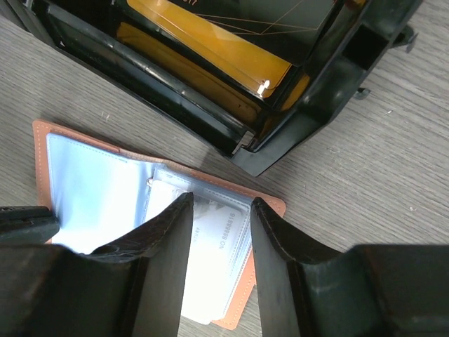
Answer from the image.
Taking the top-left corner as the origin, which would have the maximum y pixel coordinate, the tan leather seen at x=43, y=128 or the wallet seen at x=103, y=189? the wallet
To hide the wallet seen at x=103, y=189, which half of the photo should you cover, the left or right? left
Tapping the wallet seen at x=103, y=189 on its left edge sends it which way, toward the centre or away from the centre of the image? toward the centre
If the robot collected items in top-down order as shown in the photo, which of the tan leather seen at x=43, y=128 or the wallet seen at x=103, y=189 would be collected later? the wallet
